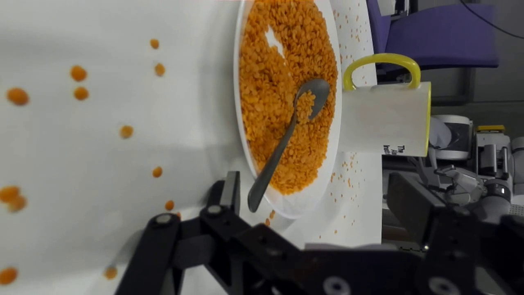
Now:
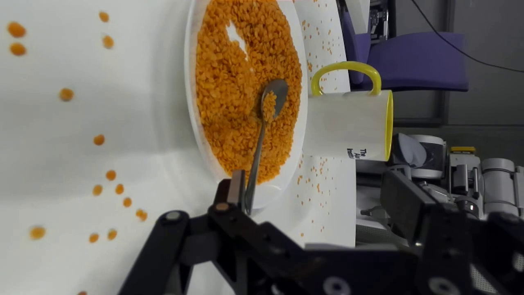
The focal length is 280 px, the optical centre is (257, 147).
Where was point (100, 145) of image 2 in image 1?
[158, 177]
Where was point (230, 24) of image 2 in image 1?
[268, 29]
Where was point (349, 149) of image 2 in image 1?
[386, 145]
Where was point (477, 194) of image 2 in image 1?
[507, 175]
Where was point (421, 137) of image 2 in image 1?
[446, 117]
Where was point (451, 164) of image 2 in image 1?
[478, 145]
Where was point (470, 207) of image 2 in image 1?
[502, 190]
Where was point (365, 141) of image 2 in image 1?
[403, 137]
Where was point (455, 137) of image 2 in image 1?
[481, 115]
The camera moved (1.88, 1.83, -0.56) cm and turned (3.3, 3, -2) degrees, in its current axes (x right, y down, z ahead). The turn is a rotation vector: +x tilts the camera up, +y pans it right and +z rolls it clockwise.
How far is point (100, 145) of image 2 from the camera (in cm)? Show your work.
Match in image 1: (158, 177)
Lens distortion: small
Without the rotation = (158, 177) rotated by (-3.3, -3, 2) degrees = (139, 190)
Disparity in y = 190 - 145 = 45 px
Pixels from centre = 190 - 147 = 43 px
Depth = (focal length · move down - pixels from centre · move ahead) / disparity = (280 · 1.83 - 43 · (-0.56)) / 45 = (512.4 - (-24.08)) / 45 = 536.48 / 45 = 11.9 cm
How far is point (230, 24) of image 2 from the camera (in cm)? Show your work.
Match in image 1: (268, 29)
Lens distortion: small
Without the rotation = (268, 29) rotated by (-3.3, -3, 2) degrees = (257, 48)
Disparity in x = 257 - 230 = 27 px
Pixels from centre = 257 - 257 = 0 px
Depth = (focal length · move right - pixels from centre · move ahead) / disparity = (280 · 1.88 - 0 · (-0.56)) / 27 = (526.4 - 0) / 27 = 526.4 / 27 = 19.5 cm
